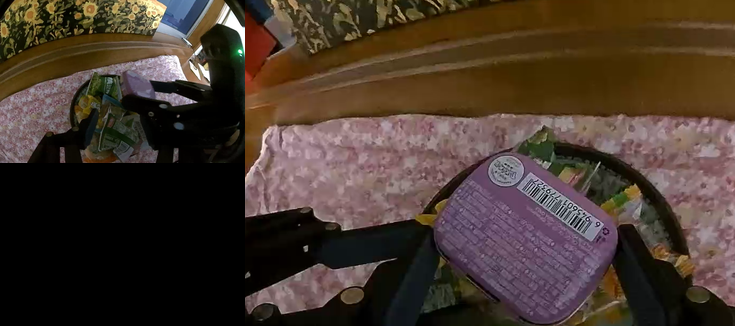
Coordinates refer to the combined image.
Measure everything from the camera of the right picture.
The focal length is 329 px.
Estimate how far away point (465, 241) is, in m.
0.105
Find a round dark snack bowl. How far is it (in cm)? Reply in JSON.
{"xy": [674, 229], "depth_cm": 15.4}
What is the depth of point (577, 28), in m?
0.167
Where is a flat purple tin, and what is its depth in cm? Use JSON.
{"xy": [525, 236], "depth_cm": 10.3}
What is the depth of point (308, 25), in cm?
25.8
